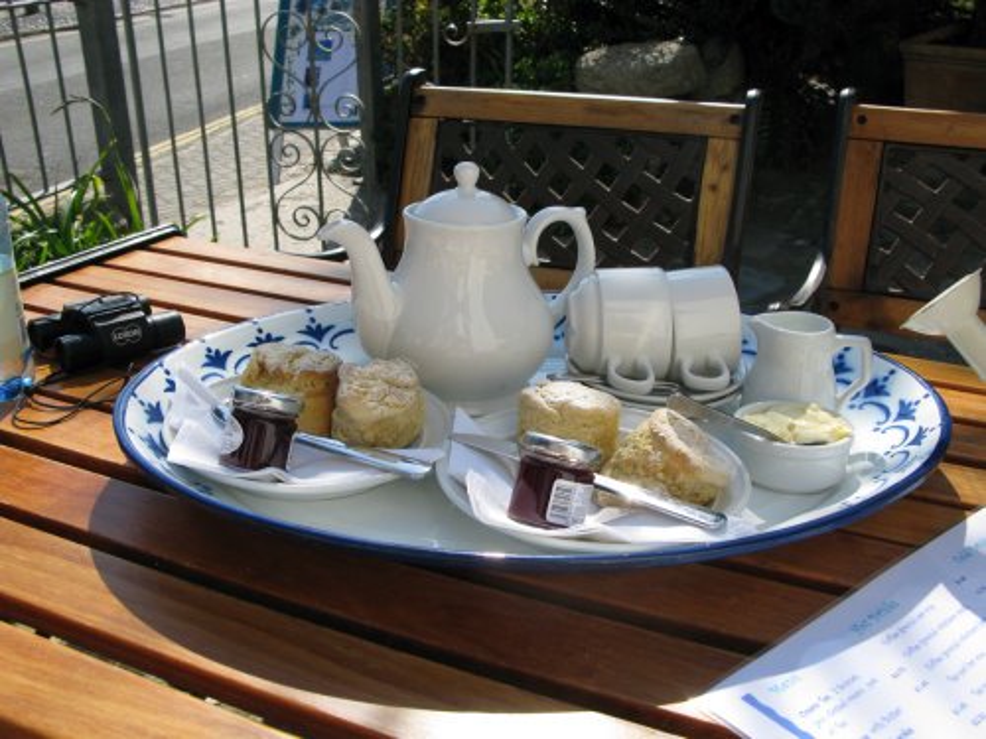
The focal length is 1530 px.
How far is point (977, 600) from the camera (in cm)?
87.1
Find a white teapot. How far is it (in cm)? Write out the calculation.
Position in the image: (462, 290)
Opposite edges: (353, 306), (592, 270)
Size in the image = √((592 − 353)² + (306 − 270)²) = 242 px
Physical size ≈ 16.3 cm
Distance from the camera = focal length × physical size / size in the image = 1530 × 16.3 / 242 = 103.1 cm
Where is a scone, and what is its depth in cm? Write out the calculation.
Position in the image: (671, 458)
Opposite edges: (620, 442), (728, 477)
Size in the image = √((728 − 620)² + (477 − 442)²) = 114 px
Physical size ≈ 6.9 cm
Distance from the camera = focal length × physical size / size in the image = 1530 × 6.9 / 114 = 92.6 cm
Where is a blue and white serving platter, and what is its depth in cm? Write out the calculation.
Position in the image: (462, 538)
Opposite edges: (119, 438), (917, 479)
Size in the image = √((917 − 119)² + (479 − 438)²) = 799 px
Physical size ≈ 49.6 cm
Distance from the camera = focal length × physical size / size in the image = 1530 × 49.6 / 799 = 95.0 cm
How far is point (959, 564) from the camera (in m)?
0.904
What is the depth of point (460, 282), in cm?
102.9
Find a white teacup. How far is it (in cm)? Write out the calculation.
Position in the image: (704, 328)
Opposite edges: (703, 267), (706, 389)
Size in the image = √((706 − 703)² + (389 − 267)²) = 122 px
Physical size ≈ 8.4 cm
Distance from the camera = focal length × physical size / size in the image = 1530 × 8.4 / 122 = 105.3 cm
